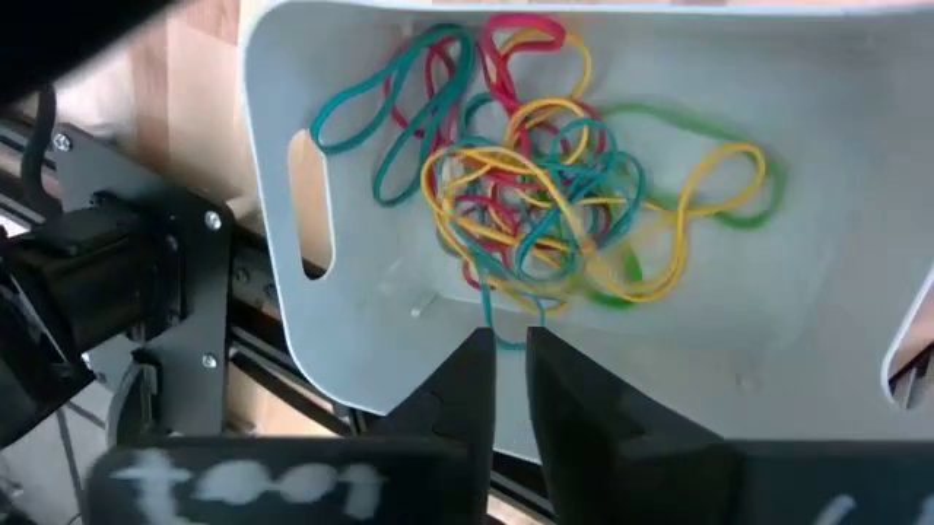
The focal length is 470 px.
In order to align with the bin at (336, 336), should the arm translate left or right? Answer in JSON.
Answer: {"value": "left"}
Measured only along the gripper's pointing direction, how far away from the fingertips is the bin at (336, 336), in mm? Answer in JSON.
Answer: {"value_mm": 78}
